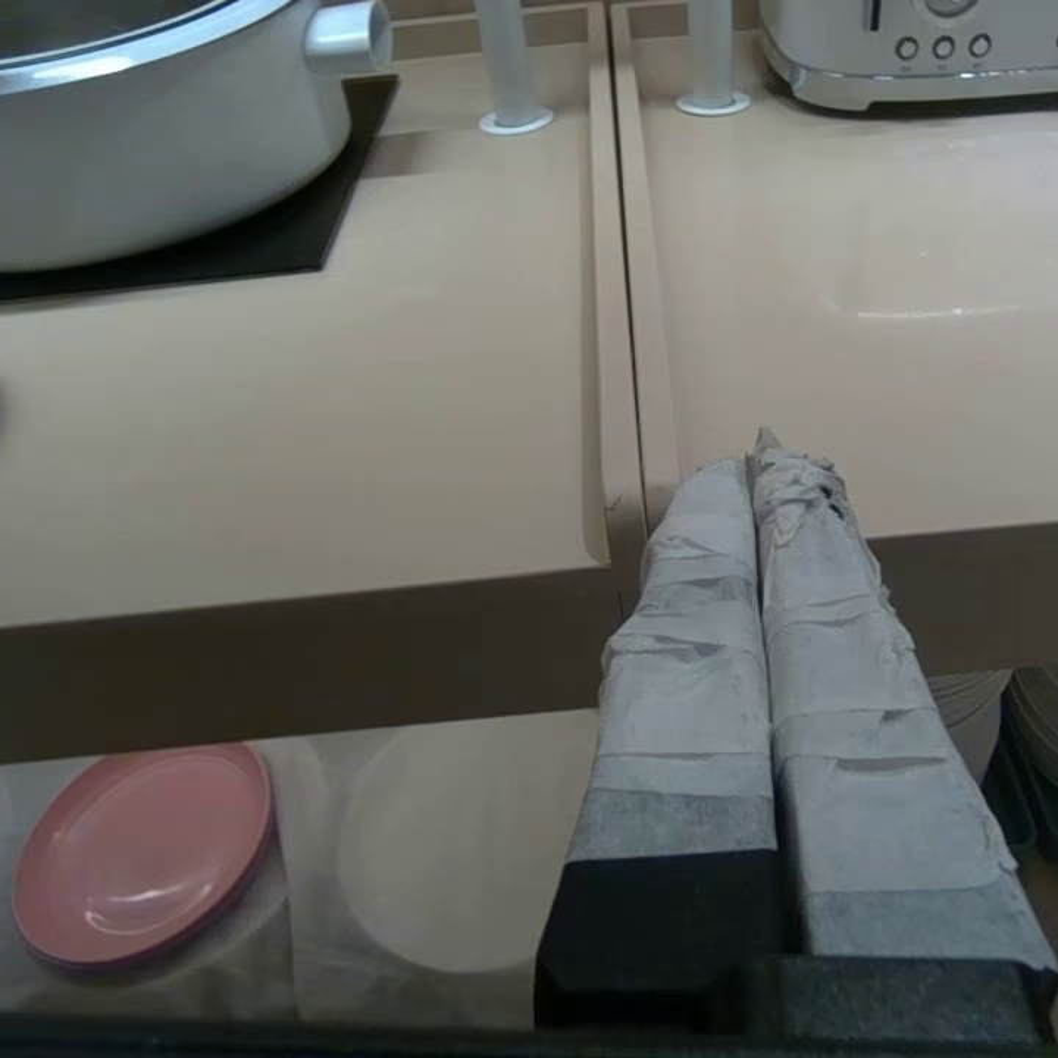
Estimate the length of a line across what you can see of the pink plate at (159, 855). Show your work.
Real size ≈ 18.9 cm
Endpoints: (17, 869), (263, 846)
Size in pixels = √((263 − 17)² + (869 − 846)²) = 247 px
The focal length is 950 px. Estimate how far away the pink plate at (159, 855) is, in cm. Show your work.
Distance from the camera = focal length × real size / size in pixels = 950 × 18.9 / 247 = 72.7 cm
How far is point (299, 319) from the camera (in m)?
0.49
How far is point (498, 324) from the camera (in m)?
0.47
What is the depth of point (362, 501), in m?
0.38
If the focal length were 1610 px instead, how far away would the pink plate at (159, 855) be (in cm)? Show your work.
Distance from the camera = focal length × real size / size in pixels = 1610 × 18.9 / 247 = 123.2 cm
